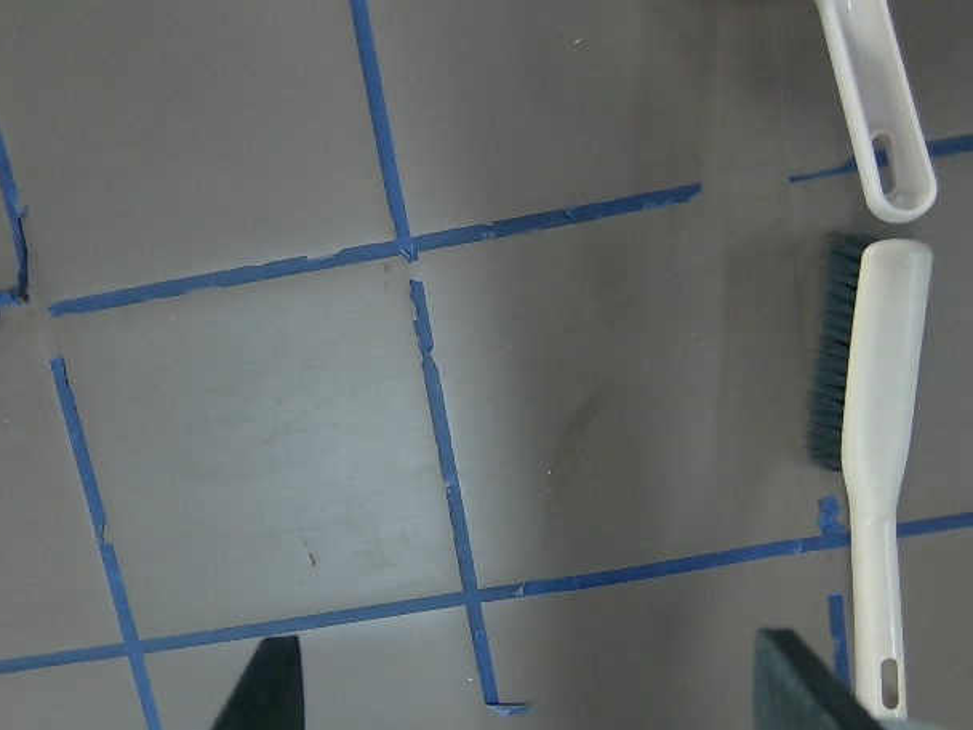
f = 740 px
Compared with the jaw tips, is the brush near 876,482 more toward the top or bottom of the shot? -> top
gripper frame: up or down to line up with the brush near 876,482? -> down
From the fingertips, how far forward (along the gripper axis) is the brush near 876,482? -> 0.265 m
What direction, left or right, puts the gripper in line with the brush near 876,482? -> right
